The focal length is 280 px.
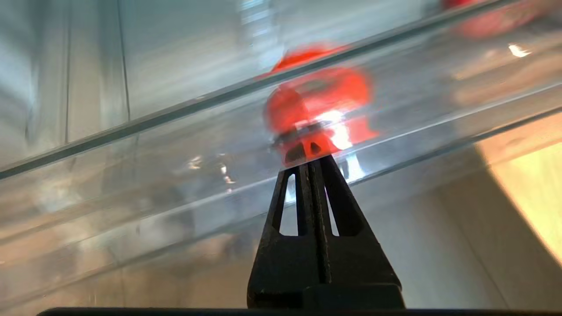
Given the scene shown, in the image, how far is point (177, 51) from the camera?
0.313 metres
